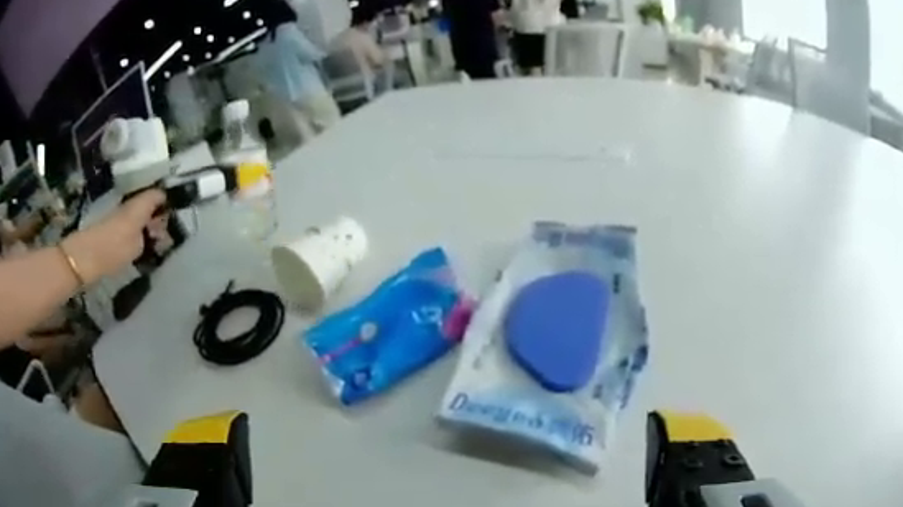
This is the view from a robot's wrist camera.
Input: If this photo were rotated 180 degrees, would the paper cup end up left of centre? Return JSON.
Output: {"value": "no"}
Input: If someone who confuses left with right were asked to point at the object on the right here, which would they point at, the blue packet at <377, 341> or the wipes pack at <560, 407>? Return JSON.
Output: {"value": "the blue packet"}
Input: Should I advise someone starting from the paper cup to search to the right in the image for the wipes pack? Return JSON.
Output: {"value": "yes"}
